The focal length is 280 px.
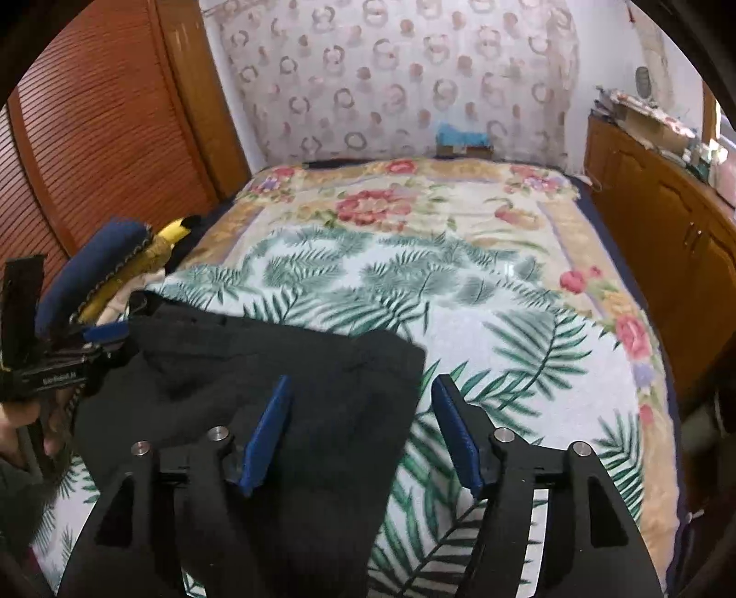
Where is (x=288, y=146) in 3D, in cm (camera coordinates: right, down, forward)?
(-53.5, -116.7, 180.5)

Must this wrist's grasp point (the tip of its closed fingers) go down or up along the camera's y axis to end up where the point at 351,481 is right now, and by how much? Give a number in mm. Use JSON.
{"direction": "down", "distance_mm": 49}

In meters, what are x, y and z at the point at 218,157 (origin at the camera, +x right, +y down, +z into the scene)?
(-0.999, -1.037, 1.606)

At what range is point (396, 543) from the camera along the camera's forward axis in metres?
0.10

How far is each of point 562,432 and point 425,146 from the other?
1.86 meters

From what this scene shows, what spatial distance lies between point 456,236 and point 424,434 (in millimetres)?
642

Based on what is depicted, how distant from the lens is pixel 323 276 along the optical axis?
489mm

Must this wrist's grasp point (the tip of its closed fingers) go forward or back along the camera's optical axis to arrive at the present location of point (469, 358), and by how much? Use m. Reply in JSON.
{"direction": "forward", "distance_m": 0.033}

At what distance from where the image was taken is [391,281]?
463 mm

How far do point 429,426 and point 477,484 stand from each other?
0.08 meters

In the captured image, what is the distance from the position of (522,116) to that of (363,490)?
75.04 inches

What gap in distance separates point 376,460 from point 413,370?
2.24 inches

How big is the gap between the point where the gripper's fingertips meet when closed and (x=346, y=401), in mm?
23

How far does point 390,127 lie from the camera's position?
1.55 meters

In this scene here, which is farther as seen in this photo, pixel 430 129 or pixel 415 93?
pixel 430 129

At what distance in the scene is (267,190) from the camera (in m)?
1.10

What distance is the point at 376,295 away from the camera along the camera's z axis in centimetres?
21.6

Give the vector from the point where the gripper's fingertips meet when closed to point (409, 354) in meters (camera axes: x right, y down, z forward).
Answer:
(0.028, -0.007, 0.039)

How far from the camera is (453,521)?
101 millimetres

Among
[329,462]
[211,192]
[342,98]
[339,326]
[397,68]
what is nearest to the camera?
[329,462]

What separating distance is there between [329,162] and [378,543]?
1.35 meters

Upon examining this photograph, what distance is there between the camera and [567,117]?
109.3cm

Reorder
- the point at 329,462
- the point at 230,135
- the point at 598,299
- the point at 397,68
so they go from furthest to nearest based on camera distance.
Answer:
the point at 230,135 > the point at 397,68 > the point at 598,299 > the point at 329,462

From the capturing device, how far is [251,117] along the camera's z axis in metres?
1.66

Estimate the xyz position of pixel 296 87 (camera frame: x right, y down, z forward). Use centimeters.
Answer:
(-42.8, -145.0, 143.9)

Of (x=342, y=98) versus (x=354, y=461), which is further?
(x=342, y=98)

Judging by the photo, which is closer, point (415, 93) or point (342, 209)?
point (342, 209)
